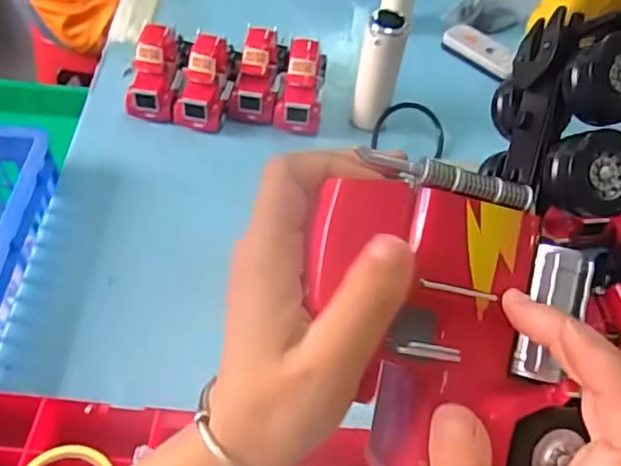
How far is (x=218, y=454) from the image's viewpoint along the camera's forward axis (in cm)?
22.4

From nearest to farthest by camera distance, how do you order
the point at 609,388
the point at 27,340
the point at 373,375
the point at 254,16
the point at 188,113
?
1. the point at 609,388
2. the point at 373,375
3. the point at 27,340
4. the point at 188,113
5. the point at 254,16

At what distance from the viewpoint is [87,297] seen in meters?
0.805

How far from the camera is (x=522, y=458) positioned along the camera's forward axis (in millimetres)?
213

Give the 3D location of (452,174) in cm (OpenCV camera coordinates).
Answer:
(5.1, -2.1, 21.5)

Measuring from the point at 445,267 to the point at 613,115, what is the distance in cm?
9.1

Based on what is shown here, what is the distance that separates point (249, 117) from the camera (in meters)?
1.013

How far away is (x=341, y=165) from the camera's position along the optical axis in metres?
0.225

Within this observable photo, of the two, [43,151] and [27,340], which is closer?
[27,340]

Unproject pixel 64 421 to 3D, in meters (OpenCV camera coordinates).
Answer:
(-0.257, 0.196, 0.627)

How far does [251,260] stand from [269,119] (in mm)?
822

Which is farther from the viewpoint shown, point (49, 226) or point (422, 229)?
point (49, 226)

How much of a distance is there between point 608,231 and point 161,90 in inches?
28.62

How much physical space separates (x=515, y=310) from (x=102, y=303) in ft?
2.275

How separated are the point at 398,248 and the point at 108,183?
83.8 cm

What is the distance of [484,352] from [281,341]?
7.6 cm

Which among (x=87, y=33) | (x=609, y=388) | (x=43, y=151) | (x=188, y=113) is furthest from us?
(x=87, y=33)

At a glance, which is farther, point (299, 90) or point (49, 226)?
point (299, 90)

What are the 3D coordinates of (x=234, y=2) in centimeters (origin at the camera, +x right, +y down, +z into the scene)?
(-15.7, -47.9, 125.1)

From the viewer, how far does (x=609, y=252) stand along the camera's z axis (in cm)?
89.3

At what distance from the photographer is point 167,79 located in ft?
3.259

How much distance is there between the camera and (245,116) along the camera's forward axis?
3.320 feet

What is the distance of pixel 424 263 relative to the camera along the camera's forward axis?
21.5 centimetres
